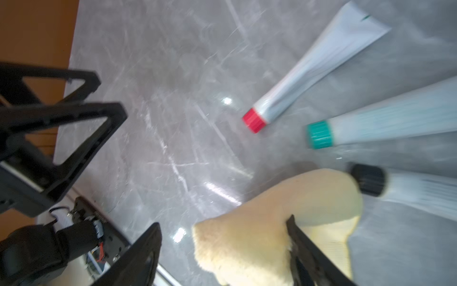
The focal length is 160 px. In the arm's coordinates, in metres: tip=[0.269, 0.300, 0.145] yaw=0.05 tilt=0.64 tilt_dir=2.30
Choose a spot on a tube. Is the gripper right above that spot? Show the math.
Tube: at (353, 30)
Spot straight below the gripper: (267, 182)
Offset right in the picture ≈ 0.094 m
Offset up in the picture ≈ 0.166 m
Picture right, in the arm's axes = (cos(yaw), sin(yaw)) = (cos(0.05), sin(0.05)) = (0.999, 0.050)
Picture up, in the arm's axes = (-sin(yaw), cos(yaw)) = (-0.050, 0.999)
Move = offset right × picture right + offset up × picture up = 0.094 × (0.999, 0.050) + 0.166 × (-0.050, 0.999) = (0.086, 0.171) m
Target = tip + move = (0.269, 0.300) + (0.086, 0.171) = (0.355, 0.471) m
Distance to move = √(0.086² + 0.171²) = 0.191 m
Lined up (within 0.02 m)? 0.191 ≥ 0.02, so no
